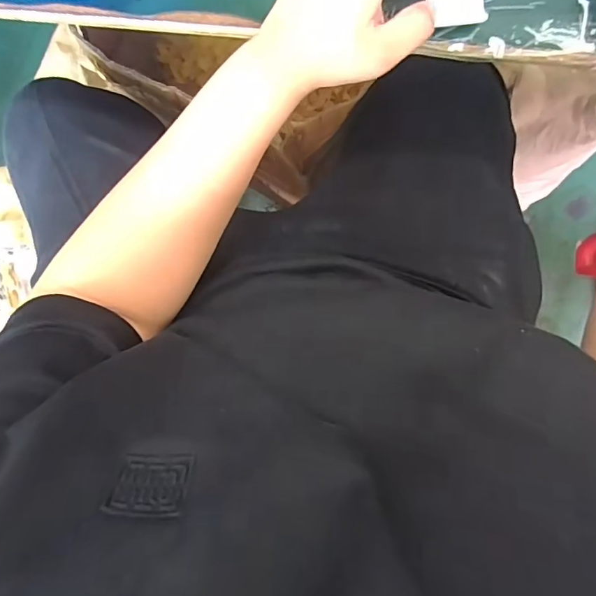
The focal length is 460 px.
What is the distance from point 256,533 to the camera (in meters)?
0.205

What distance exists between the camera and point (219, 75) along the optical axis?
318 mm

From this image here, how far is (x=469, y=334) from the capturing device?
12.56 inches

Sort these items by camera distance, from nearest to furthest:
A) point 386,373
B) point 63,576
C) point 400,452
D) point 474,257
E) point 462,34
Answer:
point 63,576 < point 400,452 < point 386,373 < point 462,34 < point 474,257

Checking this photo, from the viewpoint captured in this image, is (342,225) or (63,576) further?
(342,225)

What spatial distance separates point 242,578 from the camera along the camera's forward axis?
0.190 metres

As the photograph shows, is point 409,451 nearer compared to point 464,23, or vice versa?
point 409,451

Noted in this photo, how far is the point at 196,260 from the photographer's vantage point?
364 millimetres

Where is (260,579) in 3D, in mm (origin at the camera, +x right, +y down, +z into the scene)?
(-16, 107, 192)

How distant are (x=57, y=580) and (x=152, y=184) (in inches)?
9.36

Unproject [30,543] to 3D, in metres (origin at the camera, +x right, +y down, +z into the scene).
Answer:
(-0.106, 0.095, 0.184)

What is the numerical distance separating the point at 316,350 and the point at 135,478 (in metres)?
0.138

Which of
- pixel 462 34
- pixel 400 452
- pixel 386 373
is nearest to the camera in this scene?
pixel 400 452

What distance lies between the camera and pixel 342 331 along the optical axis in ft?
1.087

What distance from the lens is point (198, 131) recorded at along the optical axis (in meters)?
0.317

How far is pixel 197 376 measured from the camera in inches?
10.91

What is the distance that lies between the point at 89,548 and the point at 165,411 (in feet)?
0.240

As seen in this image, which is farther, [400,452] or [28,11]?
[28,11]

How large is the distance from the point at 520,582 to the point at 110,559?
16.6cm

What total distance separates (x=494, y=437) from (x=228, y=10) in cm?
34.8

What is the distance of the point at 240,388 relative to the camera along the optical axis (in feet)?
0.899

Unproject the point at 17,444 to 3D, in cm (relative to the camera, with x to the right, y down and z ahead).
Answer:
(-13.2, 6.8, 21.2)

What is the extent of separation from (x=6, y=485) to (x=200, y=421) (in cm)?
9.1
